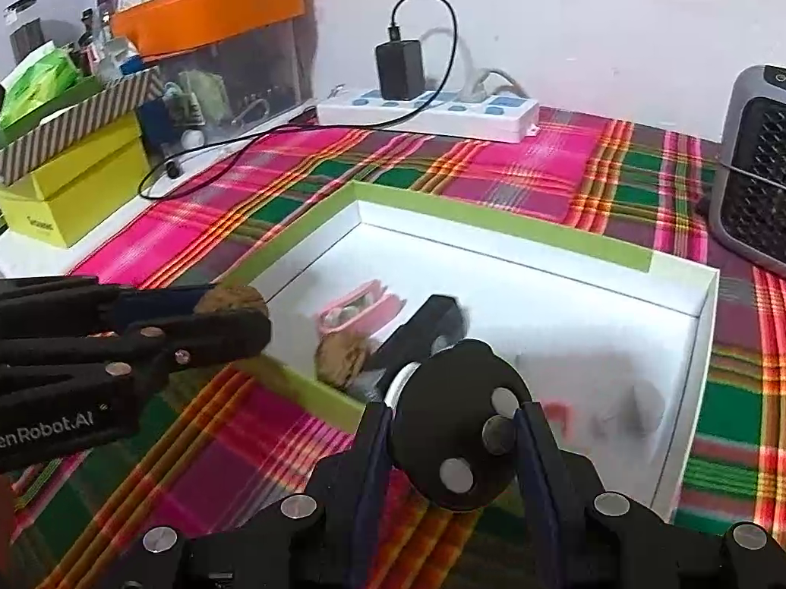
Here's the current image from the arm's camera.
Question: Could you tell me how long the pink clip at (369, 306) is in the real world?
A) 0.098 meters
B) 0.046 meters
C) 0.021 meters
D) 0.010 meters
Answer: B

